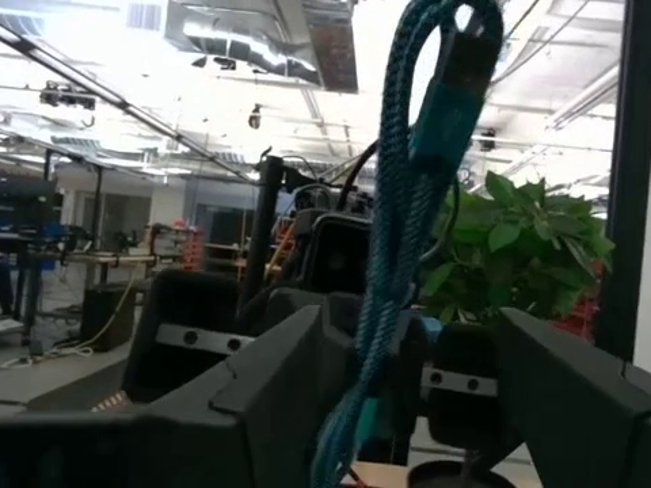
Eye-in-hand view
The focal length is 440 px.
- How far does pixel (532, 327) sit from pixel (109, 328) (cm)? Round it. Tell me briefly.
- Measured point to point, pixel (109, 328) and pixel (532, 327) are 492 centimetres apart.
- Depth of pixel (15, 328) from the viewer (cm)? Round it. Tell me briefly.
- The distance from the camera to pixel (15, 328) is 440 centimetres.
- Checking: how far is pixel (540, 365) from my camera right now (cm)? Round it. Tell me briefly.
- Pixel (540, 365) has a depth from the camera of 8 centimetres.
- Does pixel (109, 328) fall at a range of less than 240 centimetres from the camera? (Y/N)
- N
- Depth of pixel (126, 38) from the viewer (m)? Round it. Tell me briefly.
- The z-distance from the camera to pixel (126, 38) is 3.55 metres.
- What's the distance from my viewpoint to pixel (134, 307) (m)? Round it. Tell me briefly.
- The camera is separated from pixel (134, 307) by 4.71 metres.
